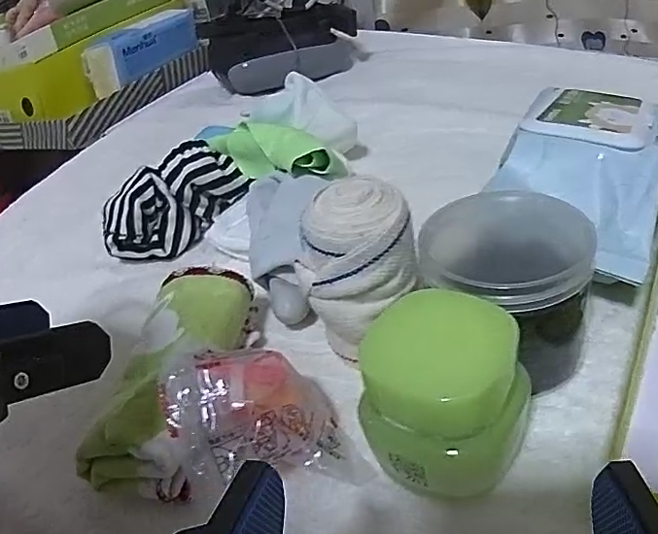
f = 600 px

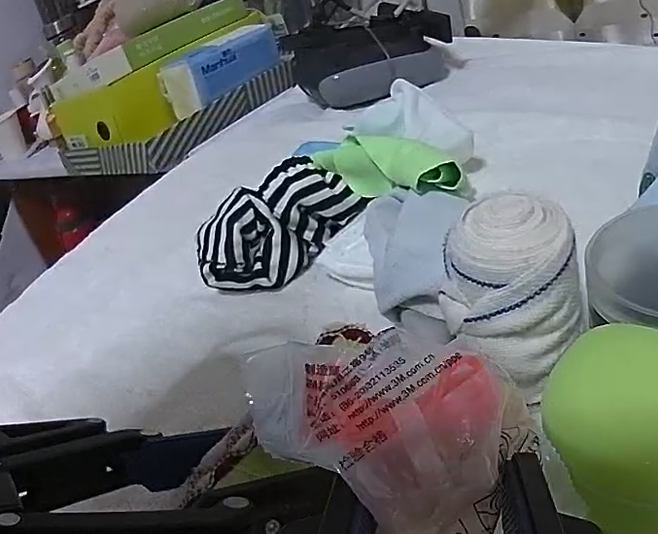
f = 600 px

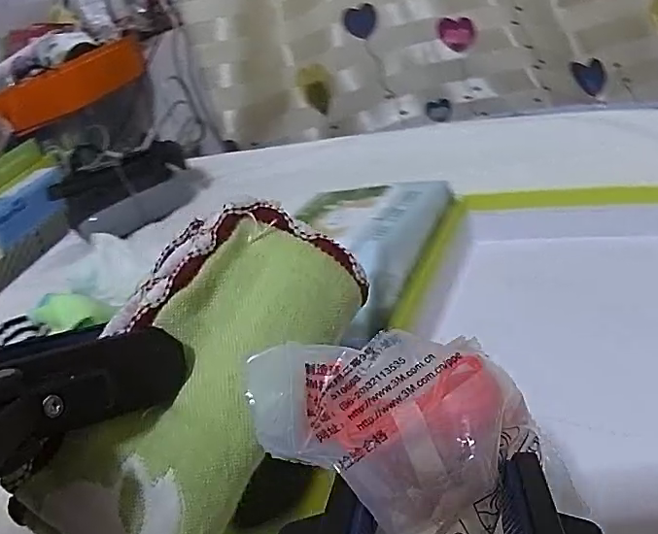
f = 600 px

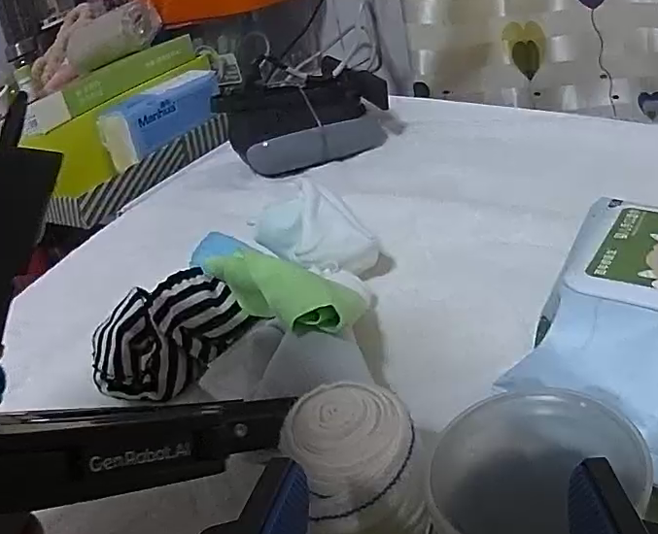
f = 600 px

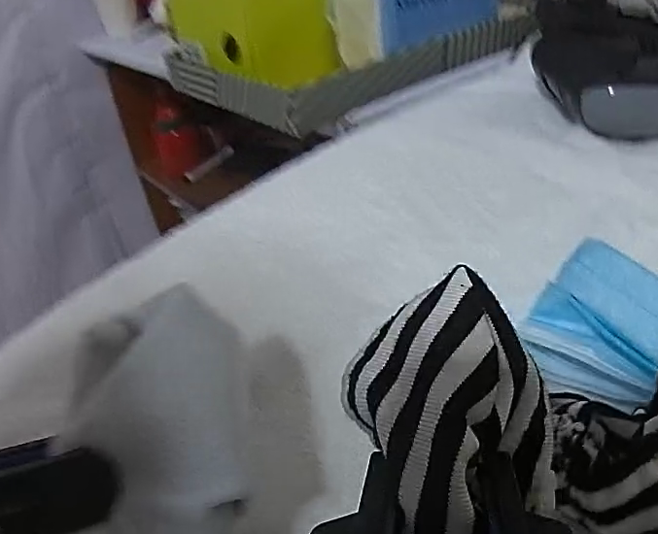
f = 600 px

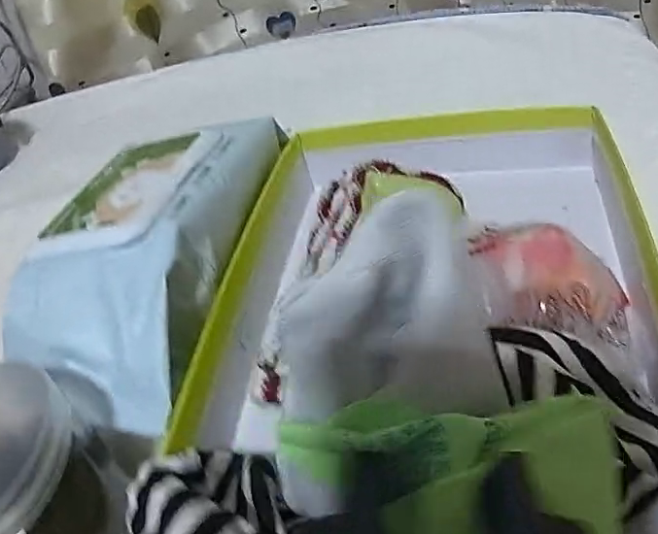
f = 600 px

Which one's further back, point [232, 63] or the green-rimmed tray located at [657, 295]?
point [232, 63]
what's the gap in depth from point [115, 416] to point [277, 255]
about 7.0 cm
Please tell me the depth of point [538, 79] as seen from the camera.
about 36.0 cm
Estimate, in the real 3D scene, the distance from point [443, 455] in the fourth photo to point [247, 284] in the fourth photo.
about 16.1 cm
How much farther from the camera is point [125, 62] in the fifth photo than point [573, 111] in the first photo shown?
47.4 cm
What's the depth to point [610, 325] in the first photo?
about 24.9 cm
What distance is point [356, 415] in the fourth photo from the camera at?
about 17.2 cm
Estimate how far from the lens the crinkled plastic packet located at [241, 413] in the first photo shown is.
about 20.5 cm
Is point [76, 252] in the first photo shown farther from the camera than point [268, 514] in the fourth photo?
yes
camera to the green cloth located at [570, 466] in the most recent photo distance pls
about 11.4 cm
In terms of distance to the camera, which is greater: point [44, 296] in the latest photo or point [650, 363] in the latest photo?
point [44, 296] in the latest photo
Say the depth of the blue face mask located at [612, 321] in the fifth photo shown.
about 18.0 cm
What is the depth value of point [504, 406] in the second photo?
about 10.6 cm
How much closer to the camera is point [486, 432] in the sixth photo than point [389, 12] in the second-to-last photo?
29.9 cm
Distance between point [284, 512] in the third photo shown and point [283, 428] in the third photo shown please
about 13.6 cm
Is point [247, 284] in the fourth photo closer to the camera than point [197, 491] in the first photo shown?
no
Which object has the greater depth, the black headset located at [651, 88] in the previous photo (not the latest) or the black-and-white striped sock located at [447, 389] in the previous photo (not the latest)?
the black headset
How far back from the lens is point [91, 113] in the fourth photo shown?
about 63.2 cm
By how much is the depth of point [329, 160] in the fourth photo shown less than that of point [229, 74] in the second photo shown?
11.3 cm
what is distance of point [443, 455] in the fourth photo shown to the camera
about 17.6 cm
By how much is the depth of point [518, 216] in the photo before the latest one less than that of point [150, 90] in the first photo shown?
39.6 cm
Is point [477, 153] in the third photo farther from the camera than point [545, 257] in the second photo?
yes
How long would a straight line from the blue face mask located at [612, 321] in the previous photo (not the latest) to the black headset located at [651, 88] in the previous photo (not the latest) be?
about 19.9 cm
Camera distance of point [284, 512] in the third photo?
about 22.7 cm
